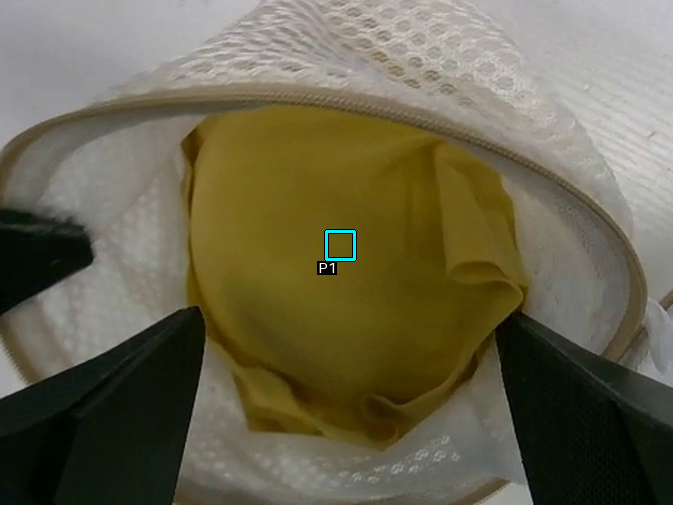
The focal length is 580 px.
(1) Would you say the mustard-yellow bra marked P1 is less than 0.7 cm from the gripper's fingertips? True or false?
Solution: false
